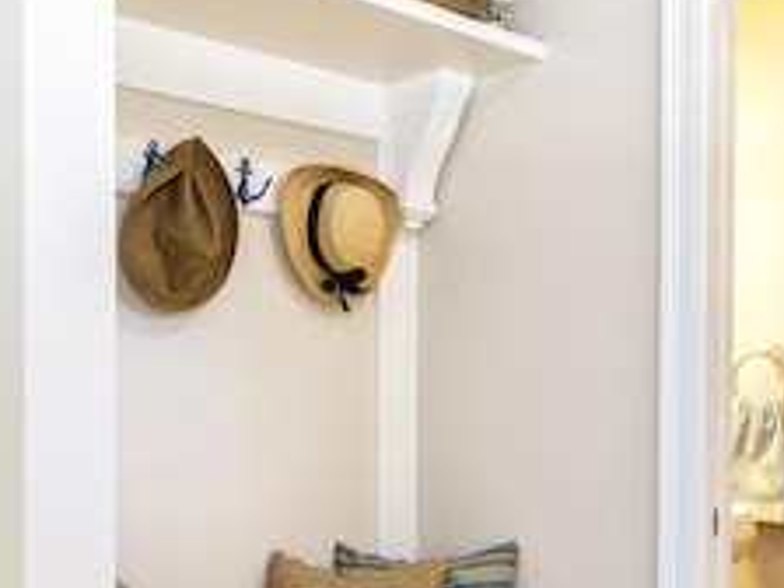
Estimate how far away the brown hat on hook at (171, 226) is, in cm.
212.5
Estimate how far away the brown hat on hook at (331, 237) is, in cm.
244.1
